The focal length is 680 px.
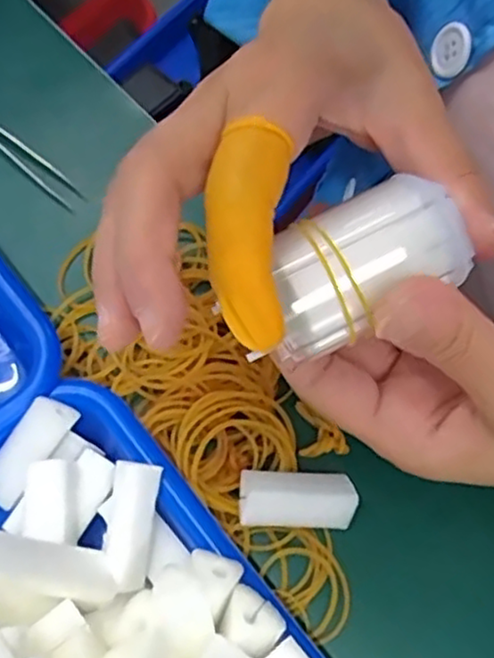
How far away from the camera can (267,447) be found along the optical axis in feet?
0.94

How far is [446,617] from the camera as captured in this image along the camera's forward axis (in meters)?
0.27

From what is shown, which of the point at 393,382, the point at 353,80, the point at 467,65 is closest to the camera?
the point at 353,80

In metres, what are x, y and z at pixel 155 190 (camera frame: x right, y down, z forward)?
(-0.024, -0.036, 0.176)

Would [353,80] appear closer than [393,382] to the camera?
Yes

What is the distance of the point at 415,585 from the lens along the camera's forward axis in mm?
269

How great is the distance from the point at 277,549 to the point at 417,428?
91 mm

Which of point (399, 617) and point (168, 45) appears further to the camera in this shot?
point (168, 45)

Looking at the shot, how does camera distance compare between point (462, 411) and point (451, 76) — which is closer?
point (462, 411)

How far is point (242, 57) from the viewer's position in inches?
8.05

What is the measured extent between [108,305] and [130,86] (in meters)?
0.53

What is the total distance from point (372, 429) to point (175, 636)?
3.59 inches

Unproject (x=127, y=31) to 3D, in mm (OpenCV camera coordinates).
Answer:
(-239, -598, 1363)

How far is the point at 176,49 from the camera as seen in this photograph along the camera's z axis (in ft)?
2.40

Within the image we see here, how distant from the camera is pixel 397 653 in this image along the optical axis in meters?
0.26

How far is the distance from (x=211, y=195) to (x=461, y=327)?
0.252 ft

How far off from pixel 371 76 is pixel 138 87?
1.646 feet

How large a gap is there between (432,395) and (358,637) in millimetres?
106

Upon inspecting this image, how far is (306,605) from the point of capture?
10.56 inches

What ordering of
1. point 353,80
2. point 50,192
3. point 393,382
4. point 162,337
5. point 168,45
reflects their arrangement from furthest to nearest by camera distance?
1. point 168,45
2. point 50,192
3. point 393,382
4. point 353,80
5. point 162,337

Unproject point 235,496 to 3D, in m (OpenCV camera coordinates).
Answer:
(-0.005, 0.069, 0.280)

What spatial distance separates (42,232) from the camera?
0.35 meters

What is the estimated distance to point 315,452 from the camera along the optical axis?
28.9 centimetres
